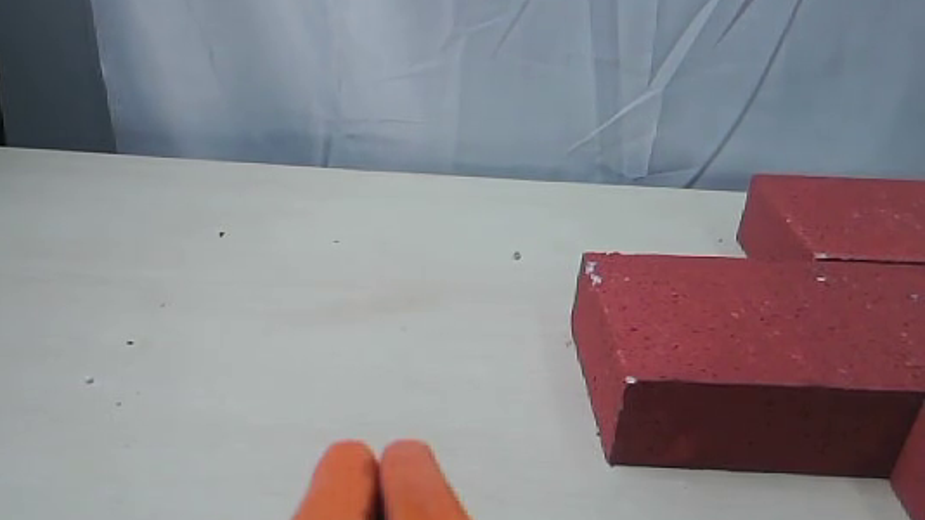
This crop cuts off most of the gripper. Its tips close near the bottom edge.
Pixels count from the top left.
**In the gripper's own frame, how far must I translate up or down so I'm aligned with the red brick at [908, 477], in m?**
down by 0.142

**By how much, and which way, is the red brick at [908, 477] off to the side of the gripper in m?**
right by 0.237

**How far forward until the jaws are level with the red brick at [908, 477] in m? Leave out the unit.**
0.225

